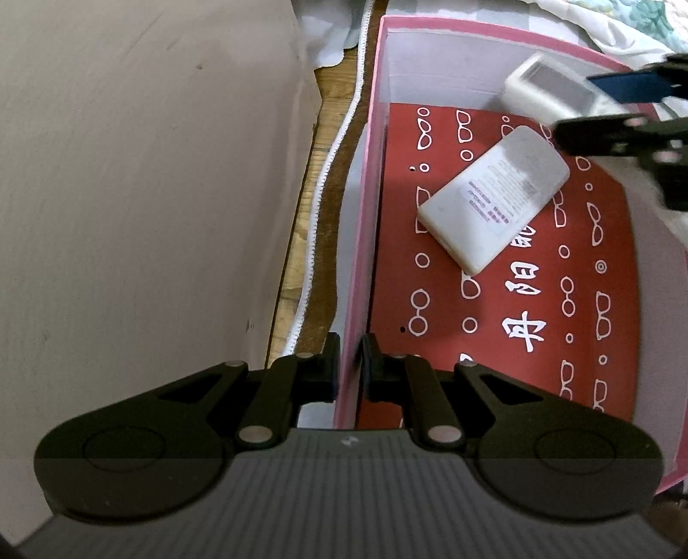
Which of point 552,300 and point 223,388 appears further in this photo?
point 552,300

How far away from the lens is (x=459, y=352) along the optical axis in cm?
18.5

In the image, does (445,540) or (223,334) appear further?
(223,334)

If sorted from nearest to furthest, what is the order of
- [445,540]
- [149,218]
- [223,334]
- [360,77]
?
[445,540], [149,218], [223,334], [360,77]

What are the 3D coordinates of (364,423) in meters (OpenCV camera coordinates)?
(0.011, 0.081, 0.171)

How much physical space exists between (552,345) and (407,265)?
0.366ft

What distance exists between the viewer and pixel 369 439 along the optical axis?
0.200 ft

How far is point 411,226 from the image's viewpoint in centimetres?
21.0

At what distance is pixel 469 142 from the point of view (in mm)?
219

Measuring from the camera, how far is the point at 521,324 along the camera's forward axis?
0.183 meters

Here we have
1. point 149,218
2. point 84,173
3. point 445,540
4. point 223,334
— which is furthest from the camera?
point 223,334

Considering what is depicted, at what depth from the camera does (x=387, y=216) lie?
0.702ft

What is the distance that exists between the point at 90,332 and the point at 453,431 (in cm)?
11.1

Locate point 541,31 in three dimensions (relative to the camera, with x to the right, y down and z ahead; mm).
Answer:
(213, -266, 221)

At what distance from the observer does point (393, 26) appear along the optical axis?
0.176m

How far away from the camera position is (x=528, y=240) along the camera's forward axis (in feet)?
0.638

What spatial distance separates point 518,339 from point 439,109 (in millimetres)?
186

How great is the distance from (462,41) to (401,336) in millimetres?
206

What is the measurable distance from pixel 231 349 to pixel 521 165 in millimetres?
231

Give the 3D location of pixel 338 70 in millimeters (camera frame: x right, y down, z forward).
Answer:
(-7, -225, 298)

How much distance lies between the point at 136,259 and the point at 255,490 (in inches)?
3.76

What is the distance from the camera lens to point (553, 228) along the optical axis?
19.4cm

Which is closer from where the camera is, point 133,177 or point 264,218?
point 133,177
